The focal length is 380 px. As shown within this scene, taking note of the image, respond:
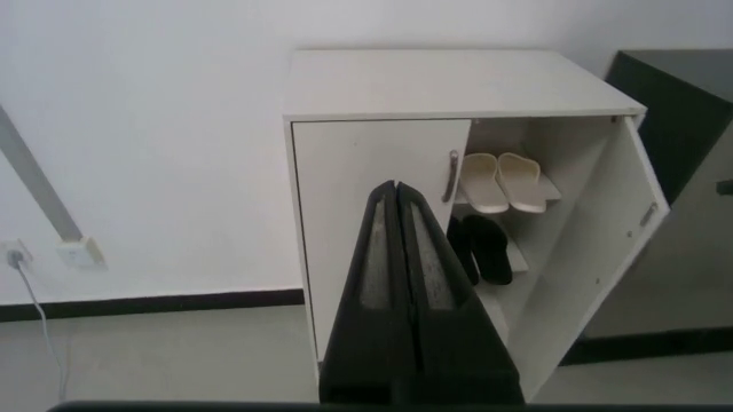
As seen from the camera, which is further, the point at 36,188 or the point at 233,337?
the point at 233,337

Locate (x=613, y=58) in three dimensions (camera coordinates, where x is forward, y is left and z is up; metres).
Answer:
(0.659, -0.435, 0.266)

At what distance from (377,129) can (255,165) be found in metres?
0.37

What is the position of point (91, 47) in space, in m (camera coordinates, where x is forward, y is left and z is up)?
(0.559, 0.411, 0.243)

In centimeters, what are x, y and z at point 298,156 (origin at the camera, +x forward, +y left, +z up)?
(42.4, 7.6, 6.1)

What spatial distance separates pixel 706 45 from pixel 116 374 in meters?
1.36

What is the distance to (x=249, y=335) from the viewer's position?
0.92m

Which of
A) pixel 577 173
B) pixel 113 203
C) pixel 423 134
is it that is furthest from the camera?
pixel 113 203

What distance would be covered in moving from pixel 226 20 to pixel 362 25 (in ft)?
0.67

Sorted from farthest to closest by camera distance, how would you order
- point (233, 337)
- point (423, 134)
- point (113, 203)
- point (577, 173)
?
point (233, 337) → point (113, 203) → point (577, 173) → point (423, 134)

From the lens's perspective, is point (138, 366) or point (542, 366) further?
point (138, 366)

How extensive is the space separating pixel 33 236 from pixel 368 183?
2.471ft

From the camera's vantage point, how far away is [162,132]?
2.145ft

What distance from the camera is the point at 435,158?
460mm

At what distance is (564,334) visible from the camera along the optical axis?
618 mm

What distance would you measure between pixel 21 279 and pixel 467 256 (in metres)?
0.98

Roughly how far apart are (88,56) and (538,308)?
2.817ft

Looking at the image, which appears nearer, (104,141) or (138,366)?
(104,141)

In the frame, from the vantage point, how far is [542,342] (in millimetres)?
686

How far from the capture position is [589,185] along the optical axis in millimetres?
542

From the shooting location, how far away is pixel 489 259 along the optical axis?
0.73m

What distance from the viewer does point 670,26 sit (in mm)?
636

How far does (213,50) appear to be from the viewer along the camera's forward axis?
57.9 cm
